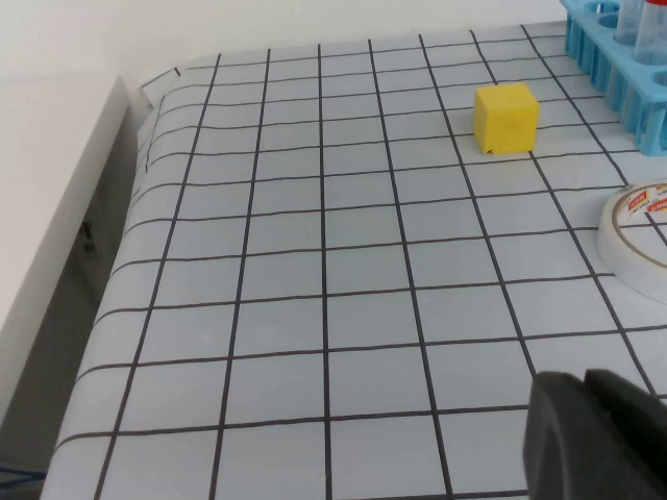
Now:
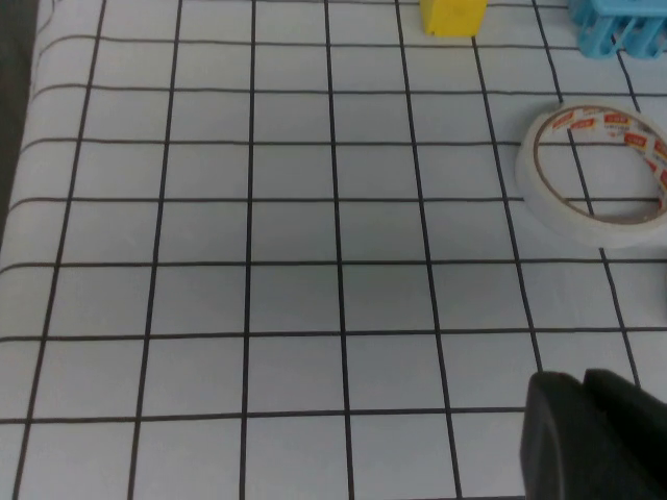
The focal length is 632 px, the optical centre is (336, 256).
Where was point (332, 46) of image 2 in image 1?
[396, 171]
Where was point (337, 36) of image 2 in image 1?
[399, 164]
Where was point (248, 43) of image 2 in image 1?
[317, 176]
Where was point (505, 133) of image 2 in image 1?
[580, 220]
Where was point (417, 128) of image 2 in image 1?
[487, 224]
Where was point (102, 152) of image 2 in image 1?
[183, 267]
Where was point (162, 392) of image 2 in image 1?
[237, 481]
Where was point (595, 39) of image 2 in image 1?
[652, 137]
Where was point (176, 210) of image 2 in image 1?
[252, 310]
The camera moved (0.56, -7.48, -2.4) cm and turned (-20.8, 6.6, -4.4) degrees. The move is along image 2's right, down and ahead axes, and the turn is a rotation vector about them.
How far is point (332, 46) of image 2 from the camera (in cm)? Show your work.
In image 1: (396, 171)
Lens distortion: small
Without the rotation = (396, 171) rotated by (20.8, -6.6, 4.4) degrees = (342, -83)
Shift in y = -83 − 46 = -129 px
Pixels from centre = -83 − 256 = -339 px
Depth = (focal length × move down − pixels from centre × move ahead) / shift = (632 × (-7.48) − (-339) × (-2.4)) / (-129) = (-4727.36 − 813.6) / (-129) = -5540.96 / (-129) = 43.0 cm
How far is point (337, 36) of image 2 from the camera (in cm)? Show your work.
In image 1: (399, 164)
Lens distortion: small
Without the rotation = (399, 164) rotated by (20.8, -6.6, 4.4) degrees = (346, -91)
Shift in y = -91 − 36 = -127 px
Pixels from centre = -91 − 256 = -347 px
Depth = (focal length × move down − pixels from centre × move ahead) / shift = (632 × (-7.48) − (-347) × (-2.4)) / (-127) = (-4727.36 − 832.8) / (-127) = -5560.16 / (-127) = 43.8 cm
